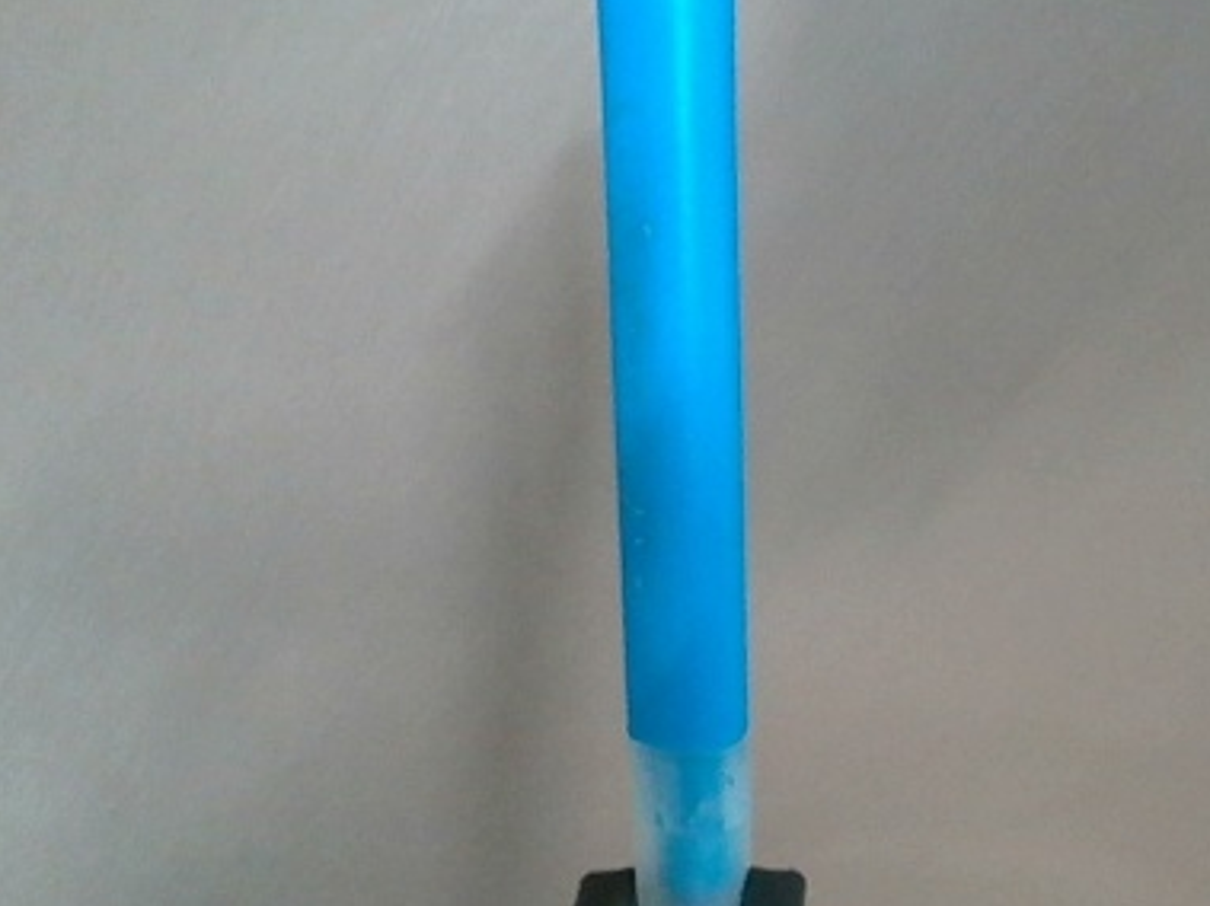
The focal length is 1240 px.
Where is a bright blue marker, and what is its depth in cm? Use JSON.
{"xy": [678, 425], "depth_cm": 13.2}
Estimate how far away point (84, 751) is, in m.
0.22
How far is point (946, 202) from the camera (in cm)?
24.3
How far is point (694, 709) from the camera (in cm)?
14.0
